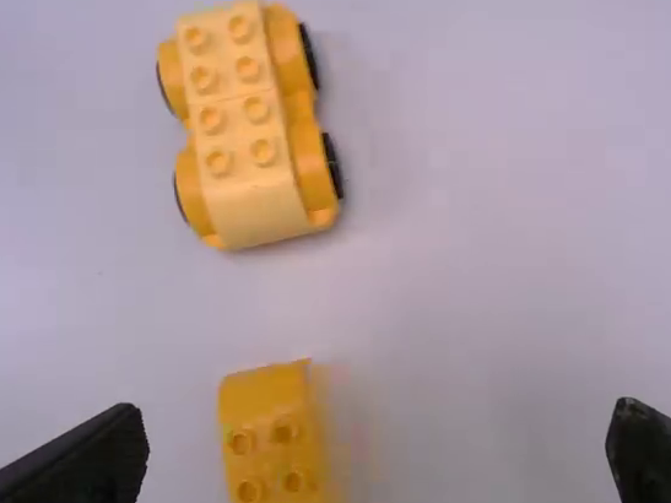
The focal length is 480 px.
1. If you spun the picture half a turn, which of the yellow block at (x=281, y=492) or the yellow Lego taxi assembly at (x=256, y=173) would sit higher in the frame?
the yellow block
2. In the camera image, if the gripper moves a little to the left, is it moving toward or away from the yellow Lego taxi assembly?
toward
